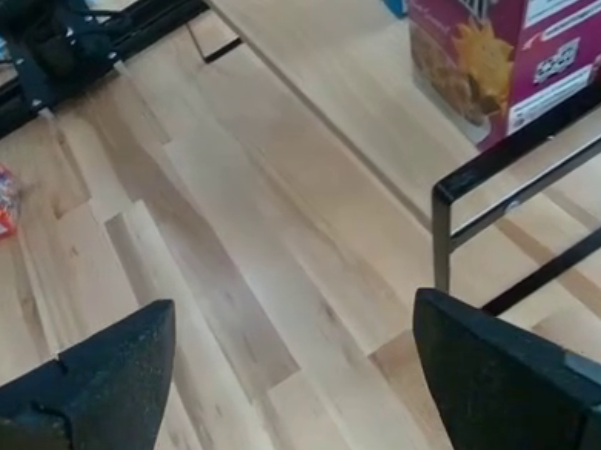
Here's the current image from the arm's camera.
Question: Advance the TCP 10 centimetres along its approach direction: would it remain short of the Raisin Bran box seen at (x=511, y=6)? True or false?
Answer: false

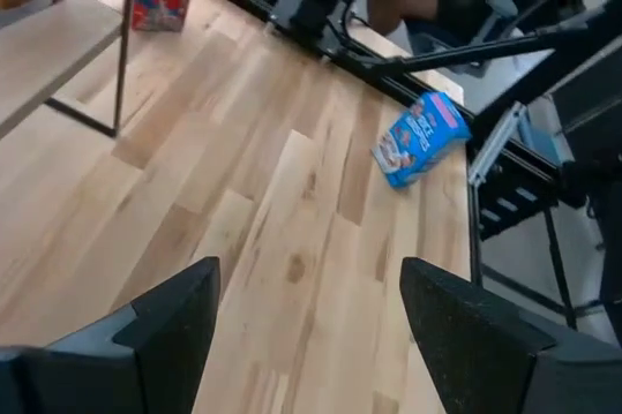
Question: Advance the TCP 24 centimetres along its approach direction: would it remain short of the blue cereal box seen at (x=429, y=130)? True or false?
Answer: true

